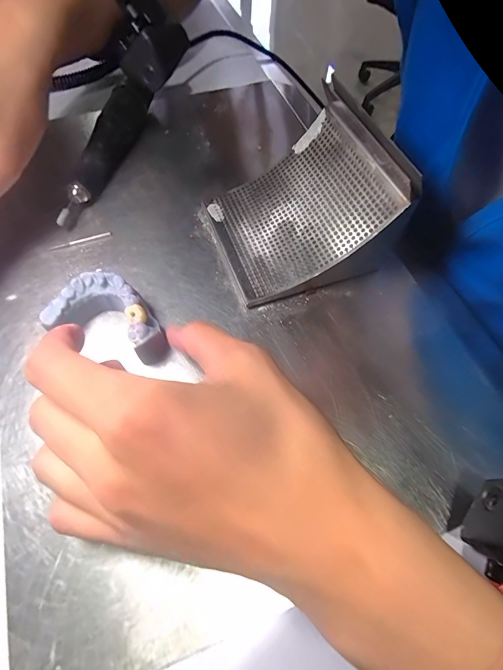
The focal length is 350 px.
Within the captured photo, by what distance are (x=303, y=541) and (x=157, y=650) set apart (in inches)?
3.64

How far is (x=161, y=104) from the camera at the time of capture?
1.079 ft

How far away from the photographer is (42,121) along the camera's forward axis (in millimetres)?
210

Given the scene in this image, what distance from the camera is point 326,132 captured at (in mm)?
234

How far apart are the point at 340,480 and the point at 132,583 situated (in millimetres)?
110

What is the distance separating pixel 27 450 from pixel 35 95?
0.198 metres

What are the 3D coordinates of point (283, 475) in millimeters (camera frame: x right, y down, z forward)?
(11, 47, 116)

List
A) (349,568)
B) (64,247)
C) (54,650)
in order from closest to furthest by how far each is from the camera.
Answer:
(349,568)
(54,650)
(64,247)

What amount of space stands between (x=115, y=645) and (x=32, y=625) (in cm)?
3.7

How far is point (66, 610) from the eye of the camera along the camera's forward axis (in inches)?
6.01

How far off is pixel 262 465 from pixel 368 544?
0.041 meters

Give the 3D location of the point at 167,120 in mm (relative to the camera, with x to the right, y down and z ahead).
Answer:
(-78, -201, 329)

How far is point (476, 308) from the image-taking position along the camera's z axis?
0.259m

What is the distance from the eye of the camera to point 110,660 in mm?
145

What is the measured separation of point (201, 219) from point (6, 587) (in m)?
0.236

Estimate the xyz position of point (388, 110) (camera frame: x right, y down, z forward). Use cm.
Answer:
(76.4, -124.7, 195.1)

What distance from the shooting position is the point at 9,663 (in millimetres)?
144

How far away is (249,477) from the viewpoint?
11.3 cm

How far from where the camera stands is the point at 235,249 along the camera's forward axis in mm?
239

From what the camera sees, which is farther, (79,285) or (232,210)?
(232,210)

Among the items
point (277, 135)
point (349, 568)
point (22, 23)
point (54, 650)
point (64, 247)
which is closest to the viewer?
point (349, 568)

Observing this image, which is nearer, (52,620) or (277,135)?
(52,620)
